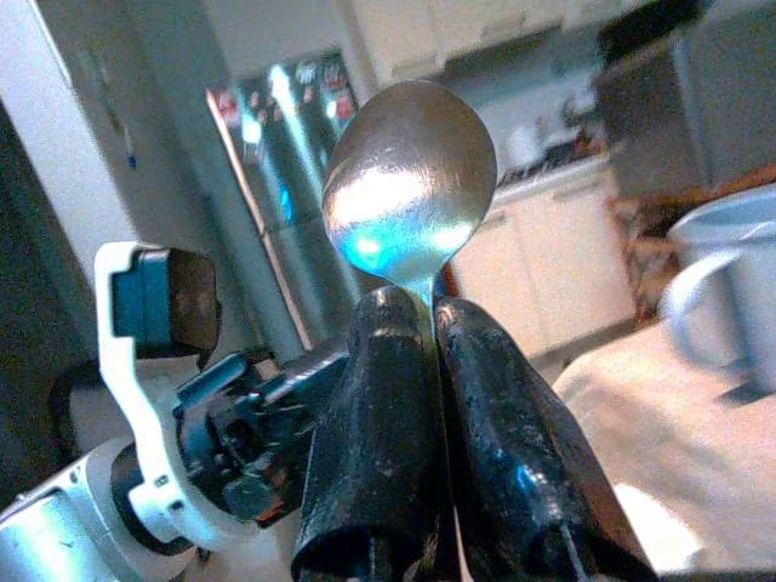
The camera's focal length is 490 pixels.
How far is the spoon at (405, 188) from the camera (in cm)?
12.4
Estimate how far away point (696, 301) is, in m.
0.23
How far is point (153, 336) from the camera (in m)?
0.17
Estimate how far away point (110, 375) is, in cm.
16.7
